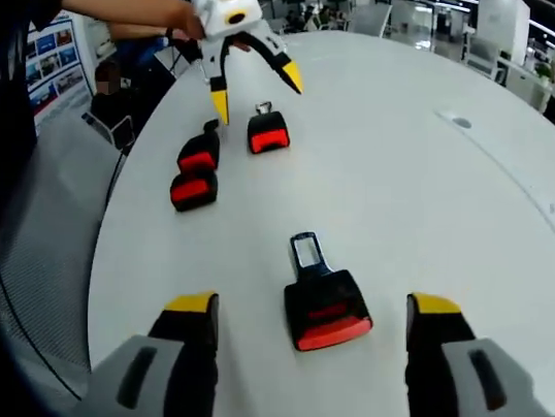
What's the range from the camera to the point at [491, 203]? Report lengths in centimetres. Leave out the unit.
15.2
Compute the norm of the vector from the point at [367, 178] to the point at [287, 254]. Report lengths in centimetres. Leave out the unit.
11.6
Given the point at [287, 254] and the point at [272, 326], return the one closer to the camera.
point at [272, 326]
In this photo, does the point at [145, 150] lie less than 50 cm from the point the shot was taken from? Return a boolean.
True
Tell me the distance between the point at [359, 175] and the point at [145, 150]. Report lengths in centimetres. Leave out the unit.
39.0
